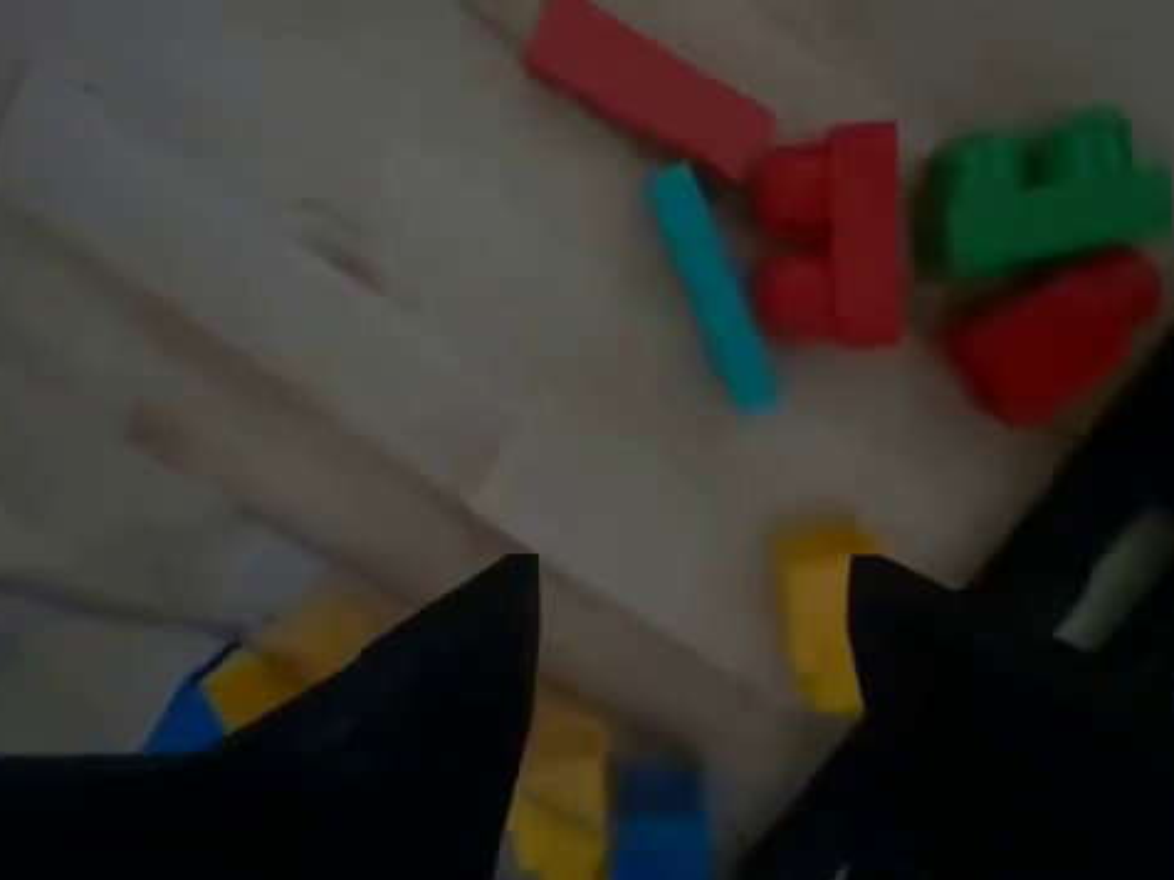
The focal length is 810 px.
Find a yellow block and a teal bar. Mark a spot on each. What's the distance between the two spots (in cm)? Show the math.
Yellow block: at (821, 614), depth ≈ 25.3 cm
Teal bar: at (710, 283), depth ≈ 24.3 cm
Difference in the image plane ≈ 10.8 cm
Depth difference = 25.3 − 24.3 = 1.0 cm
Straight-line distance = √(difference in the image plane² + depth difference²) = √(10.8² + 1.0²) = 10.8 cm
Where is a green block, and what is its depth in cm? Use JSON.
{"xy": [1044, 184], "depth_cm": 23.2}
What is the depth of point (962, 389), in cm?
27.0
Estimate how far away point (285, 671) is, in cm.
23.2
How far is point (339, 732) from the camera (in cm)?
6.1
